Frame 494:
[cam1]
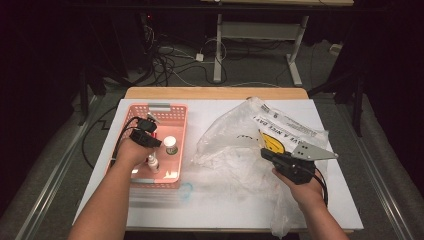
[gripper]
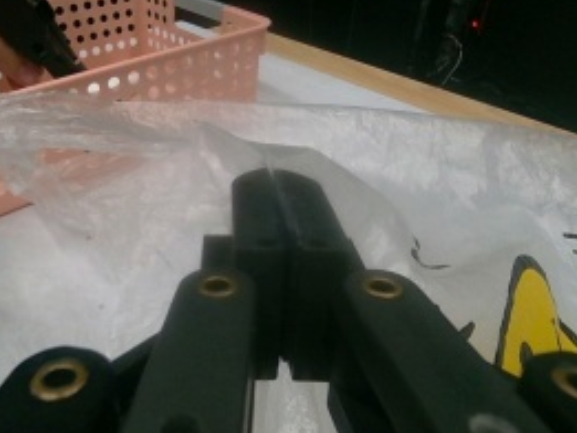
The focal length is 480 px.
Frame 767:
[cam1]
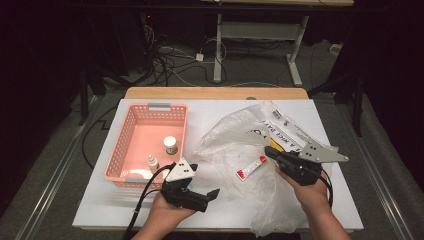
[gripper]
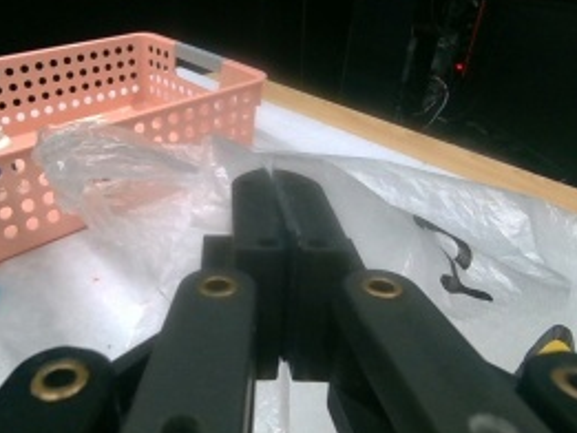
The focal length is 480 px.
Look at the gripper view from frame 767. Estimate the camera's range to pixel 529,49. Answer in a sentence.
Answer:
Pixel 529,49 has a depth from the camera of 1721 mm.
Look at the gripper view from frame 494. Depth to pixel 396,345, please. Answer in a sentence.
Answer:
Pixel 396,345 lies at roughly 62 mm from the camera.
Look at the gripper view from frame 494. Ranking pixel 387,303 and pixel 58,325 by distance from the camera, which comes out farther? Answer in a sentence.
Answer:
Of the pair pixel 387,303 and pixel 58,325, the one farther out is pixel 58,325.
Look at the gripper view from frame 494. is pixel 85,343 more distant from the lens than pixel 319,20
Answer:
no
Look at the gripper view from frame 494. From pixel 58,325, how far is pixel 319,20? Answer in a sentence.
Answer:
Pixel 319,20 lies at a distance from pixel 58,325 of about 1442 mm.
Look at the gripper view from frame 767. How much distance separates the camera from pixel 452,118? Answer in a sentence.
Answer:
Along the camera's viewing axis, pixel 452,118 is 2015 mm out.
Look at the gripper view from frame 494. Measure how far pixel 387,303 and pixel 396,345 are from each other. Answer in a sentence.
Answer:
The distance of pixel 387,303 from pixel 396,345 is about 9 mm.
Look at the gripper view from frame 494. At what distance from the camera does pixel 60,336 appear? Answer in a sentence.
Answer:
The z-distance from the camera to pixel 60,336 is 228 mm.
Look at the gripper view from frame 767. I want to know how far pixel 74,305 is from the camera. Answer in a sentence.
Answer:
Pixel 74,305 has a depth from the camera of 284 mm.
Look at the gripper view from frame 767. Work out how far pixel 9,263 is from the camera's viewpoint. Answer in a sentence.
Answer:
The camera is separated from pixel 9,263 by 312 mm.
